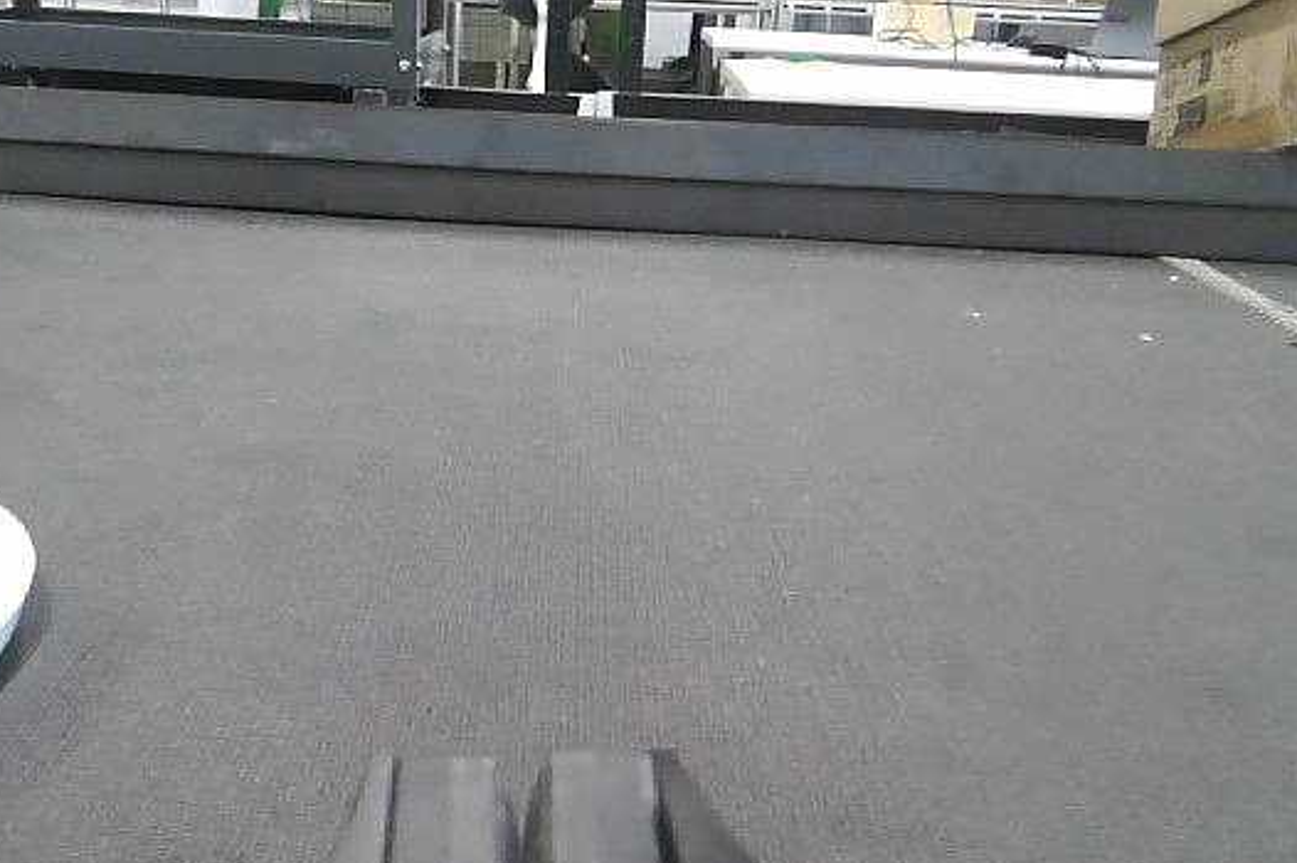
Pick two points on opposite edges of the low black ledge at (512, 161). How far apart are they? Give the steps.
Physical size ≈ 8.3 cm
Edge pixels: (510, 224), (515, 113)
Size in pixels = √((515 - 510)² + (224 - 113)²) = 111 px
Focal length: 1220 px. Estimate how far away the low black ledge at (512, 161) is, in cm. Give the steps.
Distance = focal length × physical size / size in pixels = 1220 × 8.3 / 111 = 91.2 cm
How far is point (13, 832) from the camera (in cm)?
31.3
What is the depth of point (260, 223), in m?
0.920
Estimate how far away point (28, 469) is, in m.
0.512
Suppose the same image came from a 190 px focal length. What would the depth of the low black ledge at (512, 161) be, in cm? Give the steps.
Distance = focal length × physical size / size in pixels = 190 × 8.3 / 111 = 14.2 cm
